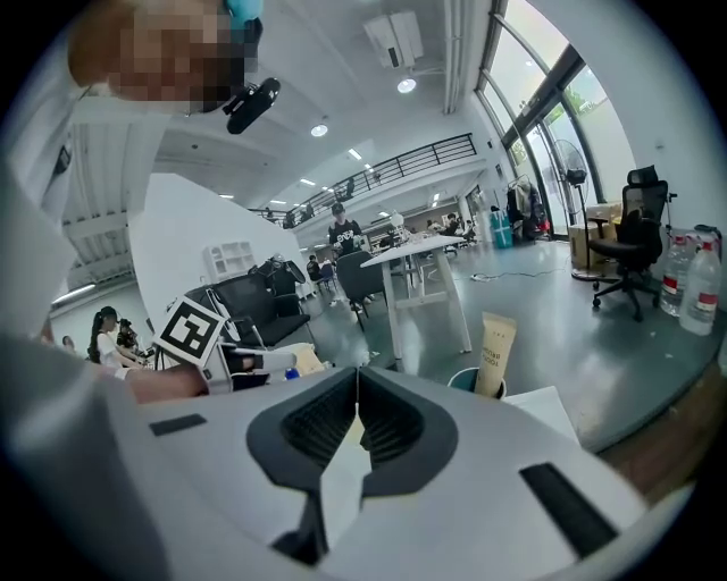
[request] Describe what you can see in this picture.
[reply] A fisheye view over a gripper's dark jaws shows a bright, open indoor workspace with people, tables, chairs, tall windows and a railed upper level, with a tube standing close by.
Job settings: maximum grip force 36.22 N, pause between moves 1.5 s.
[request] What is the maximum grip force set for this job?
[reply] The maximum grip force is set to 36.22 N.
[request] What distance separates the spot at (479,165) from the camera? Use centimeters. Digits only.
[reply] 386
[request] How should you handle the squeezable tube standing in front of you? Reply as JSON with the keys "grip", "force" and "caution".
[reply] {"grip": "close the jaws on opposite sides of the tube", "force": "gentle", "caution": "avoid squeezing hard, as the contents could come out"}
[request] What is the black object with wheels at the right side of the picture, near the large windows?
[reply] It is a black office chair.
